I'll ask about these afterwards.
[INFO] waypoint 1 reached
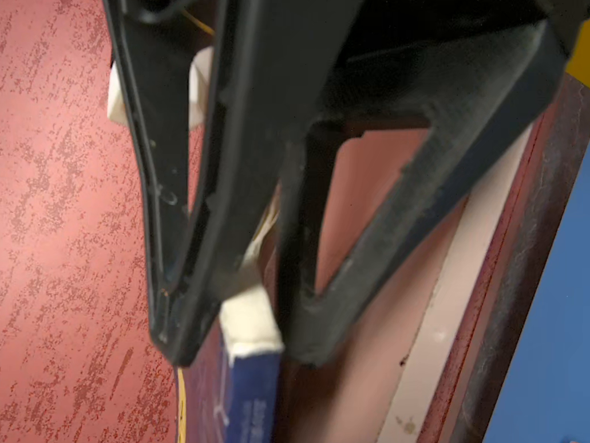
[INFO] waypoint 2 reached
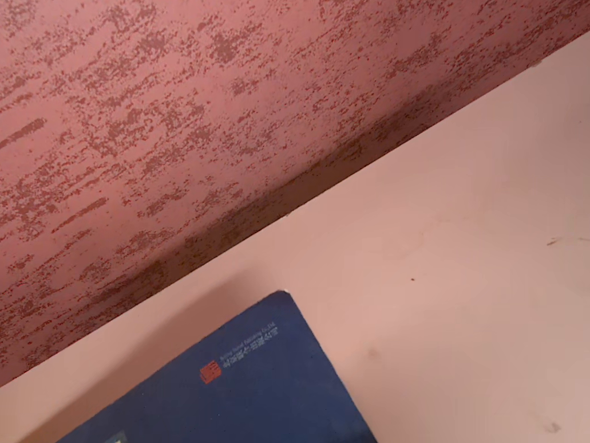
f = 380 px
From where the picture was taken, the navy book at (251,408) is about 116 mm away.
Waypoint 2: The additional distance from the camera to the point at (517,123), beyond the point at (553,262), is 55 mm.
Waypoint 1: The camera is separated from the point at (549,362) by 358 mm.
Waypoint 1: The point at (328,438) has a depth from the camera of 130 mm.
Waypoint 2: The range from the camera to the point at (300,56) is 399 mm.
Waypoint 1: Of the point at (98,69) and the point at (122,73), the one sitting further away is the point at (98,69).
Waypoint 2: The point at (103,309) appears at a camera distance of 432 mm.
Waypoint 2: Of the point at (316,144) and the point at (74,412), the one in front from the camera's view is the point at (74,412).
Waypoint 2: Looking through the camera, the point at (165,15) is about 324 mm away.
